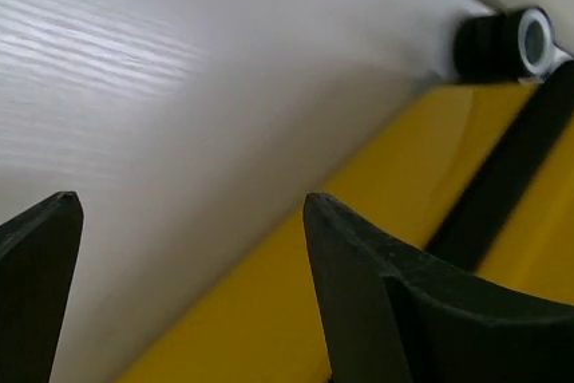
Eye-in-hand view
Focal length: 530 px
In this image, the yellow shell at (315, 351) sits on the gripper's right.
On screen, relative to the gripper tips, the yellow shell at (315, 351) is lower.
